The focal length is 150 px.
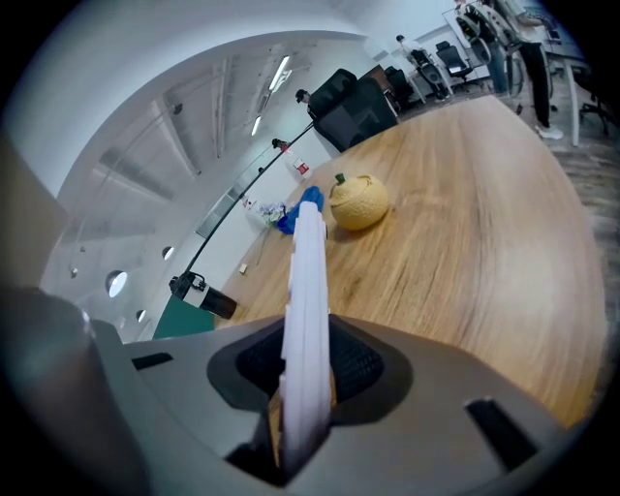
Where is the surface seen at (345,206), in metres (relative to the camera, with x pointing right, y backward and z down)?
(0.049, -0.204, -0.055)

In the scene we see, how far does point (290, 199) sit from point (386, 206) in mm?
675

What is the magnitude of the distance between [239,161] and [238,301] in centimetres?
617.5

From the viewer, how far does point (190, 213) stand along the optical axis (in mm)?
4302

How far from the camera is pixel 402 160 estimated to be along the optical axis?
0.263 m

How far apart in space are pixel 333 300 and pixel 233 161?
6.394m

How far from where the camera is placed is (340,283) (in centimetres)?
19.8

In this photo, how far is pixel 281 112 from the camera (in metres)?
3.858

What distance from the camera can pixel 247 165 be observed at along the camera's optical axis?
506.2cm

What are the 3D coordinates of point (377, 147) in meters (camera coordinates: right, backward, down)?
(0.216, -0.401, -0.319)

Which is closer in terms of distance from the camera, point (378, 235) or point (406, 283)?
point (406, 283)

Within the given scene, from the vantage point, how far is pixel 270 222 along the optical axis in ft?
1.950

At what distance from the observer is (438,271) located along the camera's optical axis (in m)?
0.114

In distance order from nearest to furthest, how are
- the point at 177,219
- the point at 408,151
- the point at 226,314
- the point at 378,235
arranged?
the point at 378,235 → the point at 408,151 → the point at 226,314 → the point at 177,219

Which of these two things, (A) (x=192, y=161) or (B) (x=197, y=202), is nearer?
(A) (x=192, y=161)

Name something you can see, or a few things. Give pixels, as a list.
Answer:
- calculator (309, 282)

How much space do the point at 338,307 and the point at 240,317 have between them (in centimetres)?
30.9

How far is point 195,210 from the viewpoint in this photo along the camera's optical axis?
14.347ft
